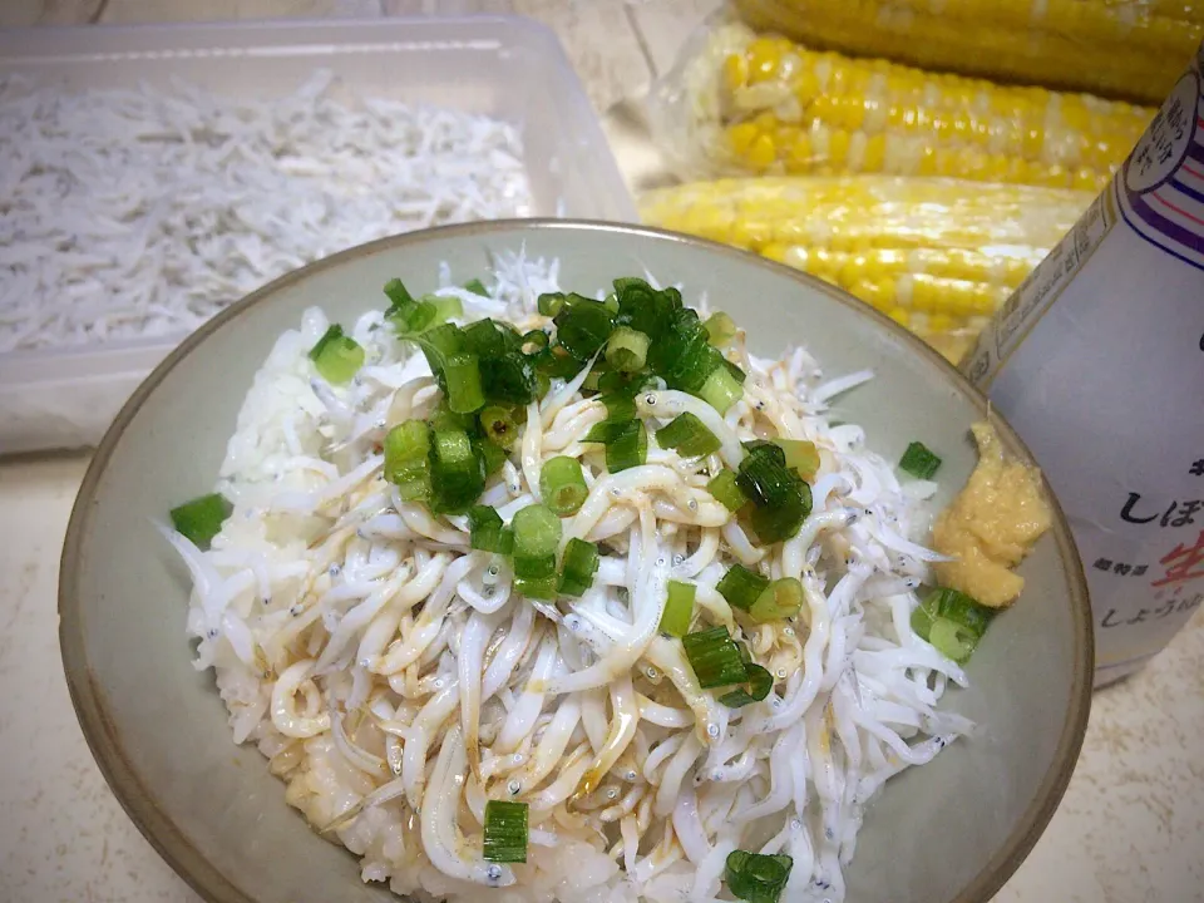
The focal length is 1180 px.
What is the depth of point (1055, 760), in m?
0.159
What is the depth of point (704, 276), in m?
0.218
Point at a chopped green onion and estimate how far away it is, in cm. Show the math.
Position in the image: (773, 493)
Edge pixels: (756, 443), (788, 538)
Apparent span = sqrt((788 - 756)^2 + (538 - 443)^2) = 100 px
Real span: about 1.4 cm
Depth = focal length * real span / apparent span = 1180 * 1.4 / 100 = 16.5 cm
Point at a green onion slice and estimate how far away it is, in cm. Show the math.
Position in the image: (952, 622)
Edge pixels: (916, 610), (985, 632)
Apparent span = sqrt((985 - 916)^2 + (632 - 610)^2) = 72 px
Real span: about 1.1 cm
Depth = focal length * real span / apparent span = 1180 * 1.1 / 72 = 18.0 cm
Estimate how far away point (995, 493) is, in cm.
18.1
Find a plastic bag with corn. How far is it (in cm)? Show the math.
Position in the image: (872, 117)
Edge pixels: (650, 98), (1131, 143)
Apparent span = sqrt((1131 - 650)^2 + (143 - 98)^2) = 483 px
Real span: about 12.2 cm
Depth = focal length * real span / apparent span = 1180 * 12.2 / 483 = 29.8 cm
